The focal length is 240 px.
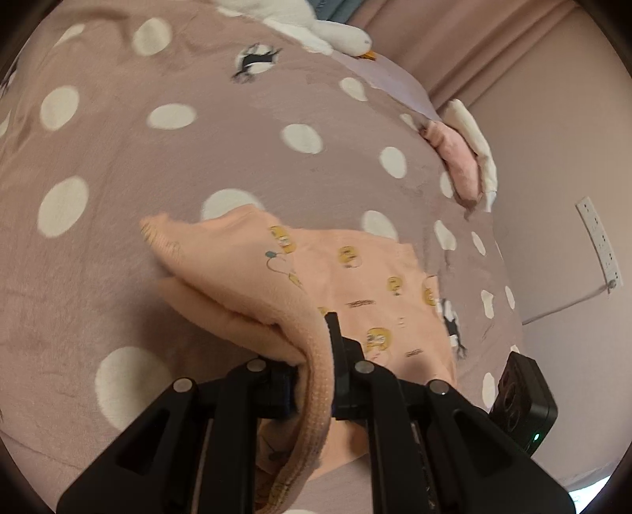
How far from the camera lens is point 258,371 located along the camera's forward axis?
76 mm

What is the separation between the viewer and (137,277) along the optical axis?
0.158m

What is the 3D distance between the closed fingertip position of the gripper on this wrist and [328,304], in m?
0.098

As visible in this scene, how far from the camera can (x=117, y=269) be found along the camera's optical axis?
0.495ft

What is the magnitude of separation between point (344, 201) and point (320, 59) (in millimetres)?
325

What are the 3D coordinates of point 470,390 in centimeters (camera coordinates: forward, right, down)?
(28.8, 24.5, 21.1)

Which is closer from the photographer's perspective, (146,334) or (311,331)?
(311,331)

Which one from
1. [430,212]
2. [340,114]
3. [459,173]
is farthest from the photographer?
[459,173]

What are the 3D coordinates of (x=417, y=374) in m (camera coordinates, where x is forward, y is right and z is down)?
(0.234, 0.113, 0.130)

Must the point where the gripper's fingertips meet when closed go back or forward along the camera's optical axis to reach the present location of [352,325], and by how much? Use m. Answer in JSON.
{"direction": "forward", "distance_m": 0.097}

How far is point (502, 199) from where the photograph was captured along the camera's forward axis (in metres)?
0.936

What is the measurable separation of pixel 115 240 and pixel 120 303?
5.7 cm

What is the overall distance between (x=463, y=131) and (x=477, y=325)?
44.5cm

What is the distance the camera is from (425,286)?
0.304 metres

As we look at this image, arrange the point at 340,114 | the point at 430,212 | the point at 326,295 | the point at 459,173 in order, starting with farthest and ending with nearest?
the point at 459,173
the point at 430,212
the point at 340,114
the point at 326,295

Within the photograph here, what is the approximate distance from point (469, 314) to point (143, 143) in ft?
1.842

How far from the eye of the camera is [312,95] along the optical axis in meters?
0.353

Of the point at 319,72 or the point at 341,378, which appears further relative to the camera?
the point at 319,72

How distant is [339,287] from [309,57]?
43.5 centimetres

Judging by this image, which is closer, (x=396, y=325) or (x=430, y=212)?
(x=396, y=325)

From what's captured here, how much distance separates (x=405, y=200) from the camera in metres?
0.414

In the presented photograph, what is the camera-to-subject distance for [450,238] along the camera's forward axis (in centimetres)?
44.1

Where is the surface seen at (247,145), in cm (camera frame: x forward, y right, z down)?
(28.6, -9.1, -14.9)

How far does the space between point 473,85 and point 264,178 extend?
1497 mm

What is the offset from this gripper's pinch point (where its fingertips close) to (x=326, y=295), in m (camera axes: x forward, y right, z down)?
(0.101, 0.010, 0.001)

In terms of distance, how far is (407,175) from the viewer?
454 millimetres

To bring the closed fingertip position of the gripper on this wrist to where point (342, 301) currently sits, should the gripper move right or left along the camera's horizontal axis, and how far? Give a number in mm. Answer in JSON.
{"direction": "right", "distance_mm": 25}
